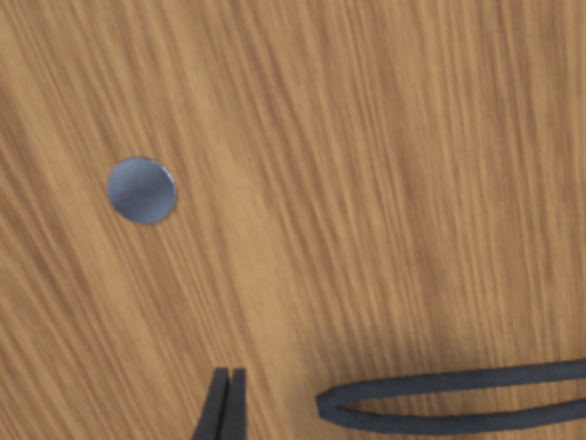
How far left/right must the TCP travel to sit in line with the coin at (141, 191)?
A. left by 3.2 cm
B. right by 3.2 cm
A. left by 3.2 cm

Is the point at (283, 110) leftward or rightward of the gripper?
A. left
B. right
B. right

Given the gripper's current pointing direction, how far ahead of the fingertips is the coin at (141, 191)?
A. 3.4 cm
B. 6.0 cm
B. 6.0 cm

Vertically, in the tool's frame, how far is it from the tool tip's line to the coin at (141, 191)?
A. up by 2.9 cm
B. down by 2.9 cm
A. up by 2.9 cm

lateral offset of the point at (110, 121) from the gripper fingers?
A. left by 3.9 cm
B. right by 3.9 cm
A. left by 3.9 cm

